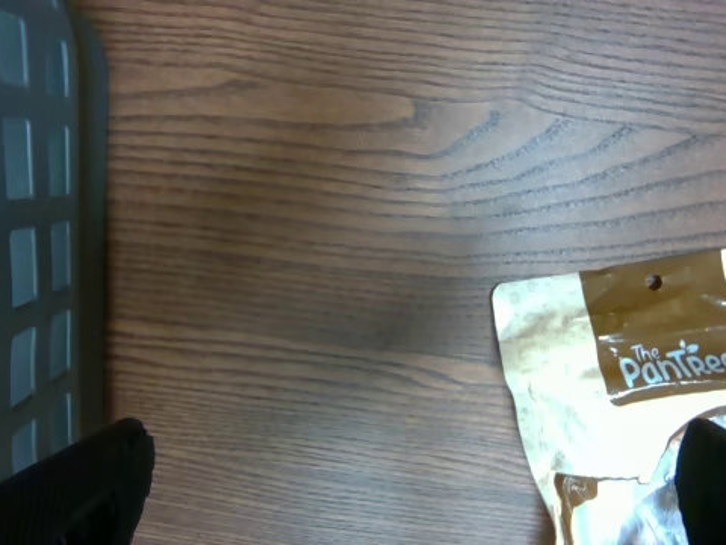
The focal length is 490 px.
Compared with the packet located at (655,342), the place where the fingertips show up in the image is lower.
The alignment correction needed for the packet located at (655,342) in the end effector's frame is 12.1cm to the right and 6.1cm down.
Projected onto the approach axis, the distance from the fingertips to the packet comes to 12.6cm.
